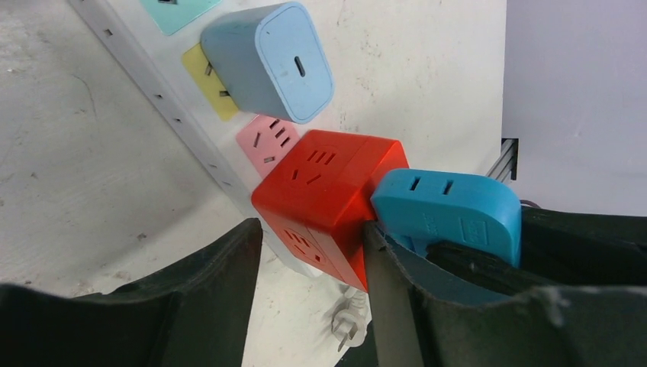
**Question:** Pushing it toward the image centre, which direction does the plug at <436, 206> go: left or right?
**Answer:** Left.

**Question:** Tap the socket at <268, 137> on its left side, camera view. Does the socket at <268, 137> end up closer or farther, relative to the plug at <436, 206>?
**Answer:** Closer.

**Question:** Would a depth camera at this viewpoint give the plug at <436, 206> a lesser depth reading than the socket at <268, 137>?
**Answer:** Yes.

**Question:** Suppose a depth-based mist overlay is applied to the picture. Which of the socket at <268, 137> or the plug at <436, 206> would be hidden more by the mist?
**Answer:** The socket.

